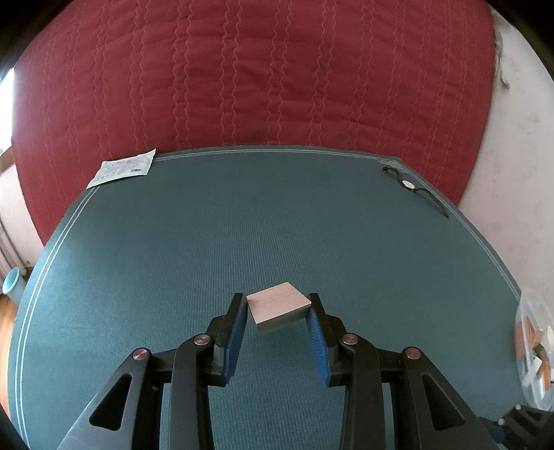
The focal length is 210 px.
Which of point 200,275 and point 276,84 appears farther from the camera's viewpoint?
point 276,84

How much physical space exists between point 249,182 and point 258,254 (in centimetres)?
14.6

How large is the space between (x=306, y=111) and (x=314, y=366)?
464mm

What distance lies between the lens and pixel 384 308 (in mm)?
174

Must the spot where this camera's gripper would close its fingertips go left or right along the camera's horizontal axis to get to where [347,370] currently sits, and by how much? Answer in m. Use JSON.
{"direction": "right", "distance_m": 0.025}

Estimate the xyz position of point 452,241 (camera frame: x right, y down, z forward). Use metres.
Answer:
(0.283, -0.005, 0.263)

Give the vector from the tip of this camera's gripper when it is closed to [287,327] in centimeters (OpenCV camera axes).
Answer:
(0.7, 3.0, 2.5)

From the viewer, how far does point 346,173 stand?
37.2cm

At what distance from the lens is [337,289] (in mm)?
186

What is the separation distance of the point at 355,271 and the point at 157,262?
7.82 inches

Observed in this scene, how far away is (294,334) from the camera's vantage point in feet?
0.50

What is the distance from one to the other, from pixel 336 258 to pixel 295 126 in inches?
13.58

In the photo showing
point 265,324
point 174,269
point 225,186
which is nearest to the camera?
point 265,324

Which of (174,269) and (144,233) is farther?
(144,233)

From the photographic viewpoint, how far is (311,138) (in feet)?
1.47

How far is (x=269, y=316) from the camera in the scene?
10.3 centimetres

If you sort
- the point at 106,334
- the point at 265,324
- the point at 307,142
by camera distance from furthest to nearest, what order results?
1. the point at 307,142
2. the point at 106,334
3. the point at 265,324

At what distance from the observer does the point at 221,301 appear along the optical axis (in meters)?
0.17

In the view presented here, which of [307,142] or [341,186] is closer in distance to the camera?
[341,186]

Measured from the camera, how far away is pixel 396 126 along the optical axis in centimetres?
44.7

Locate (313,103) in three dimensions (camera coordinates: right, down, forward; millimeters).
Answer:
(77, -308, 392)

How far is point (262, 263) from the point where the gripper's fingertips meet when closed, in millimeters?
73

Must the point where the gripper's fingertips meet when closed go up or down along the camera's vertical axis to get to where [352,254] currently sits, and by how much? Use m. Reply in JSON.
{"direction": "up", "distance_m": 0.023}

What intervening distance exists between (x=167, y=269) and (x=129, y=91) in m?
0.41

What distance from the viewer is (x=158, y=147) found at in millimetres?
377

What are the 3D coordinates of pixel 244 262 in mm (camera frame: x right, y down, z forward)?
(-32, 18, 200)

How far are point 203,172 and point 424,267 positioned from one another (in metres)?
0.35
